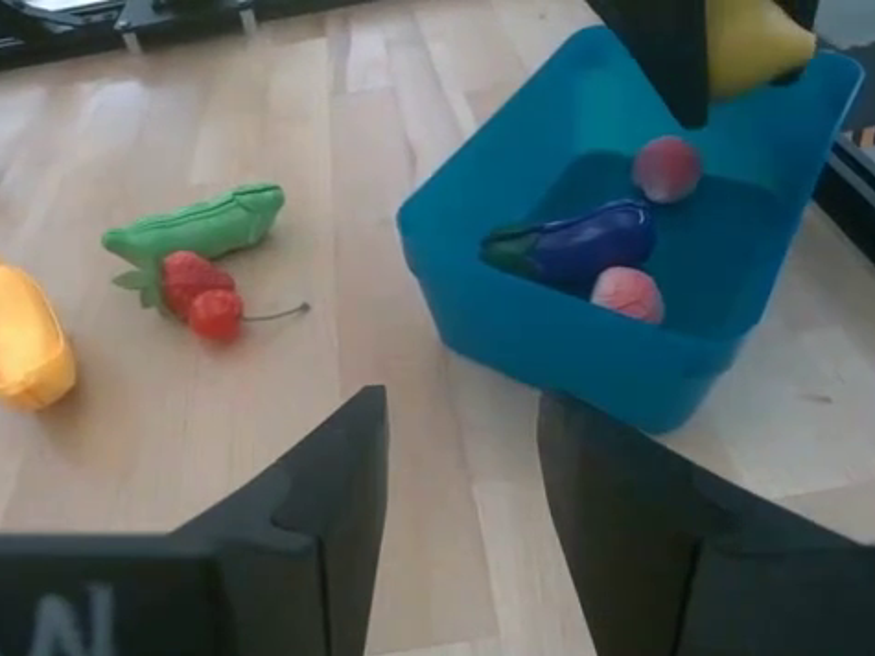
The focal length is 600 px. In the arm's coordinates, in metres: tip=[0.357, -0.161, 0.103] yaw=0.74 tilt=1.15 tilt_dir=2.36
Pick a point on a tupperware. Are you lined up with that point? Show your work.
Tupperware: at (551, 332)
Going straight down, the gripper lands at: (472, 643)
Gap right in the image ~ 0.035 m
Gap up in the image ~ 0.084 m
Image right, in the arm's axes = (cos(yaw), sin(yaw)) = (cos(0.74), sin(0.74)) = (0.738, 0.674)
Image up, in the arm's axes = (-sin(yaw), cos(yaw)) = (-0.674, 0.738)
Move = gap right * image right + gap up * image up = 0.035 * (0.738, 0.674) + 0.084 * (-0.674, 0.738) = (-0.031, 0.086) m
New position = tip + move = (0.357, -0.161) + (-0.031, 0.086) = (0.326, -0.075) m
Length of the move = sqrt((-0.031)**2 + 0.086**2) = 0.091 m
Lined up (within 0.02 m)? 0.091 >= 0.02, so no
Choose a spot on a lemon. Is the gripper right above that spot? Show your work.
Lemon: at (756, 43)
Going straight down, the gripper lands at: (472, 643)
Gap right in the image ~ 0.126 m
Gap up in the image ~ 0.178 m
Image right, in the arm's axes = (cos(yaw), sin(yaw)) = (cos(0.74), sin(0.74)) = (0.738, 0.674)
Image up, in the arm's axes = (-sin(yaw), cos(yaw)) = (-0.674, 0.738)
Move = gap right * image right + gap up * image up = 0.126 * (0.738, 0.674) + 0.178 * (-0.674, 0.738) = (-0.027, 0.216) m
New position = tip + move = (0.357, -0.161) + (-0.027, 0.216) = (0.330, 0.055) m
Length of the move = sqrt((-0.027)**2 + 0.216**2) = 0.218 m
Lined up (within 0.02 m)? 0.218 >= 0.02, so no
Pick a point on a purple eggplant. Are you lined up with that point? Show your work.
Purple eggplant: at (586, 240)
Going straight down, the gripper lands at: (472, 643)
Gap right in the image ~ 0.062 m
Gap up in the image ~ 0.149 m
Image right, in the arm's axes = (cos(yaw), sin(yaw)) = (cos(0.74), sin(0.74)) = (0.738, 0.674)
Image up, in the arm's axes = (-sin(yaw), cos(yaw)) = (-0.674, 0.738)
Move = gap right * image right + gap up * image up = 0.062 * (0.738, 0.674) + 0.149 * (-0.674, 0.738) = (-0.055, 0.152) m
New position = tip + move = (0.357, -0.161) + (-0.055, 0.152) = (0.302, -0.009) m
Length of the move = sqrt((-0.055)**2 + 0.152**2) = 0.162 m
Lined up (within 0.02 m)? 0.162 >= 0.02, so no
